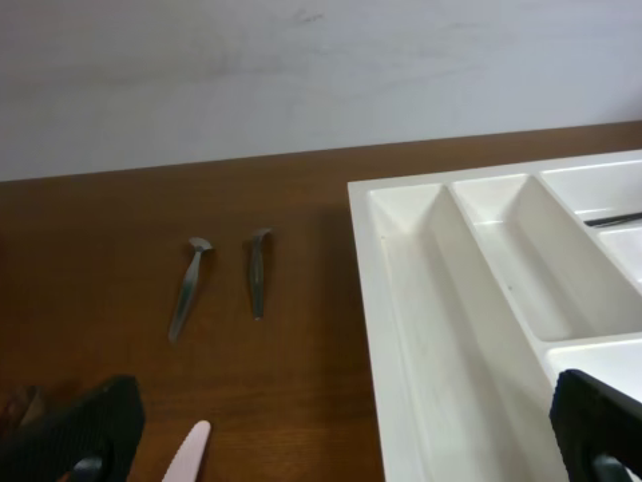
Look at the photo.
Centering the tool tip on the white tray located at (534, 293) calls for a sideways translation of 0.148 m right.
Straight-line range from the fingertips to the metal spoon located at (202, 245): 0.369 m.
The along-axis distance from the fingertips to the white tray works out to 0.225 m.
